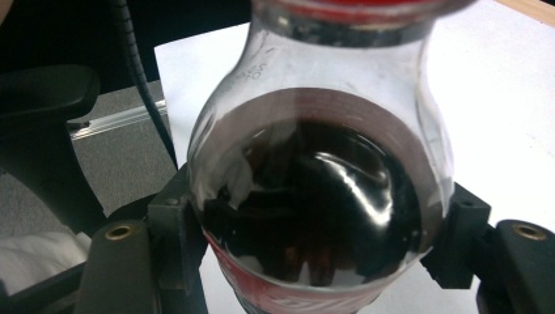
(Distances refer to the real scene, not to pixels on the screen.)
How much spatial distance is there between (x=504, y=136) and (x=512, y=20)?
0.229 metres

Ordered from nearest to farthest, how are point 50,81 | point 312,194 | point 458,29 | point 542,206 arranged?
point 312,194, point 542,206, point 50,81, point 458,29

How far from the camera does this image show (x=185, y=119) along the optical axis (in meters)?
0.319

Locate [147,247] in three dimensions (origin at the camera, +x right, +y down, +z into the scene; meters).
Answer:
(-0.029, 0.020, 0.062)

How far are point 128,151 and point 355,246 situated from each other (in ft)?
4.009

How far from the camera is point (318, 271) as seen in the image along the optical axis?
64mm

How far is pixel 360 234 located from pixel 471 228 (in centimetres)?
3.5

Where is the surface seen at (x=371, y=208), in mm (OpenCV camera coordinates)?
(21, 11, 62)

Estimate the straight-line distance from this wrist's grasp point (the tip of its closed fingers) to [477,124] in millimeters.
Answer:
252

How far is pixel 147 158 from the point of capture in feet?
3.572

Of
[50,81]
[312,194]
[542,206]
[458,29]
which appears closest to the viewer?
[312,194]

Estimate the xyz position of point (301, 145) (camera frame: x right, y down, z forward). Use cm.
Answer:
(0.5, -0.2, 6.3)

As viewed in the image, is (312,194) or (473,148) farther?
(473,148)

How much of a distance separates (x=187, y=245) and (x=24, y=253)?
265 mm

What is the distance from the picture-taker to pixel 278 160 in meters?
0.063

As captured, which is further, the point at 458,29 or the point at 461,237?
the point at 458,29

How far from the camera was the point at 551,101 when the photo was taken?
0.939ft

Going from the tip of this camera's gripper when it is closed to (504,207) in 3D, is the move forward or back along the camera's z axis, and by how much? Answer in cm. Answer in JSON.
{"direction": "forward", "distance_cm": 11.0}

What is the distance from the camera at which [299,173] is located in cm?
6.2

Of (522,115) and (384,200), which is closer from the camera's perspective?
(384,200)

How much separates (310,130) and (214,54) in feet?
1.225

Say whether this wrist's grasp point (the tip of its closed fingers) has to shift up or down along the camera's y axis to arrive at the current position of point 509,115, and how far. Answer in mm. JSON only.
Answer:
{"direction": "up", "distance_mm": 47}

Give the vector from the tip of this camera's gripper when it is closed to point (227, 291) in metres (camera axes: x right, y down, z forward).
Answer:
(-0.044, 0.089, 0.089)

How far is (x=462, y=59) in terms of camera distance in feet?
1.121

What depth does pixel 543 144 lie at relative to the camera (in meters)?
0.255

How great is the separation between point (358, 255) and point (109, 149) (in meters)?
1.279

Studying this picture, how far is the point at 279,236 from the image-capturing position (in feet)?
0.210
